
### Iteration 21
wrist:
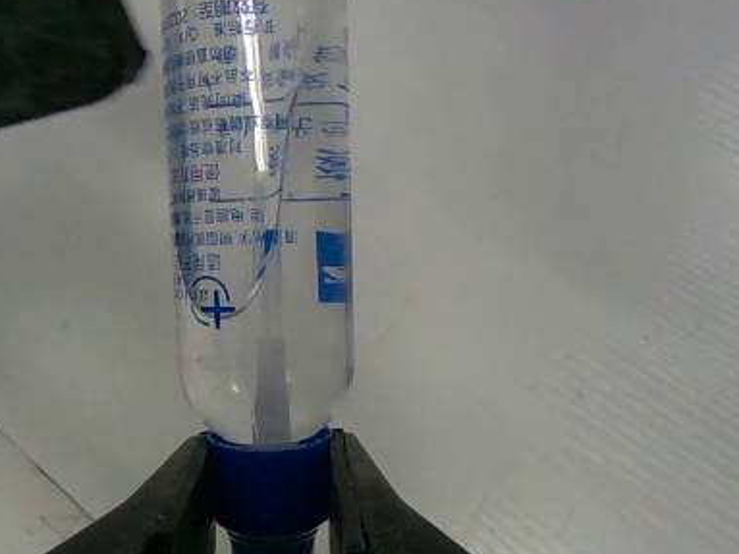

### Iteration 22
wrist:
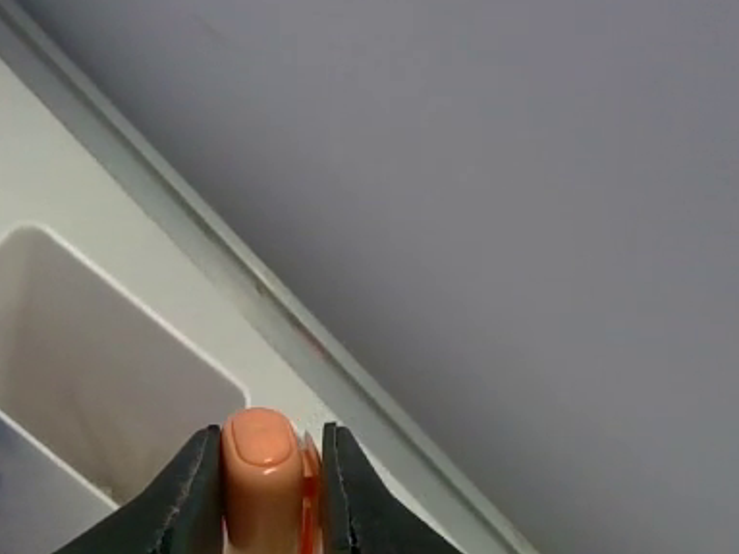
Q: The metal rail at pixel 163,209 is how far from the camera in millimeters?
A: 443
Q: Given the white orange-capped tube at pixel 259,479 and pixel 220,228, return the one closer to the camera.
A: white orange-capped tube at pixel 259,479
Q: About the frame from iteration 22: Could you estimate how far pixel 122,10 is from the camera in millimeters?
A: 469
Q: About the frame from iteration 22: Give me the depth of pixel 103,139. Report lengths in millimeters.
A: 451
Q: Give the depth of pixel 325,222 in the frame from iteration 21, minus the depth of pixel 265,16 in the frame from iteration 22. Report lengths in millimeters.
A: -285
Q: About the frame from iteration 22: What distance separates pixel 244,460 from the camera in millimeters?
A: 127
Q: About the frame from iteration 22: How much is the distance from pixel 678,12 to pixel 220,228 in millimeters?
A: 265
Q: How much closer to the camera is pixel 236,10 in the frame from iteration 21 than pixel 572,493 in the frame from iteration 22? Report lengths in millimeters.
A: 310
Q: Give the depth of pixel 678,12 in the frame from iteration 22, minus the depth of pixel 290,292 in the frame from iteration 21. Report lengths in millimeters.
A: 182
